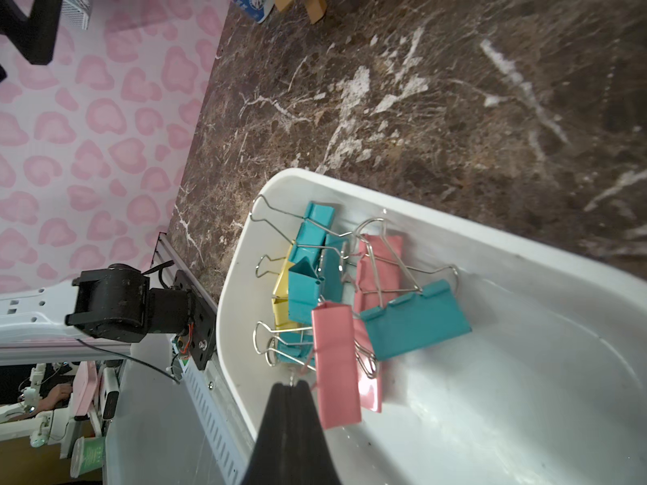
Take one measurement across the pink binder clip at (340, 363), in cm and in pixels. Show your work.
Physical size ~ 2.1 cm
Edges: (315, 366), (357, 362)
Size in the image = sqrt((357 - 315)**2 + (366 - 362)**2) = 42 px
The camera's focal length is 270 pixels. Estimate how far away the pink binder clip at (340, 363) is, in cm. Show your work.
Depth = focal length * physical size / size in the image = 270 * 2.1 / 42 = 13.5 cm
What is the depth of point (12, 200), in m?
0.53
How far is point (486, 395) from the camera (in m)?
0.14
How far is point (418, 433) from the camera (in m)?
0.16
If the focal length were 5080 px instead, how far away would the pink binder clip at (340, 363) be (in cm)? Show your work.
Depth = focal length * physical size / size in the image = 5080 * 2.1 / 42 = 254.0 cm
